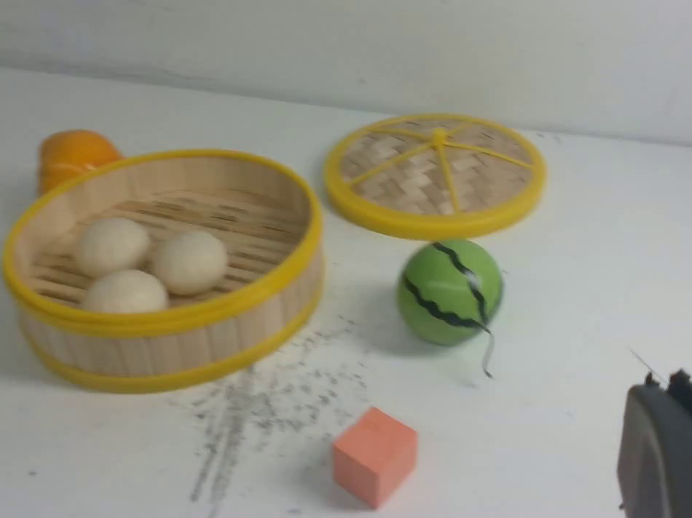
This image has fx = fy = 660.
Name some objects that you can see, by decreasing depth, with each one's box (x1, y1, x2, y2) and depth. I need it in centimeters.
- yellow woven steamer lid: [325, 113, 546, 240]; 60.9 cm
- bamboo steamer basket: [2, 150, 323, 393]; 56.1 cm
- white bun: [74, 218, 150, 278]; 47.6 cm
- white bun: [152, 231, 228, 295]; 46.4 cm
- green watermelon toy: [397, 239, 503, 346]; 43.6 cm
- white bun: [81, 269, 168, 314]; 43.6 cm
- pink cube block: [332, 407, 417, 509]; 36.4 cm

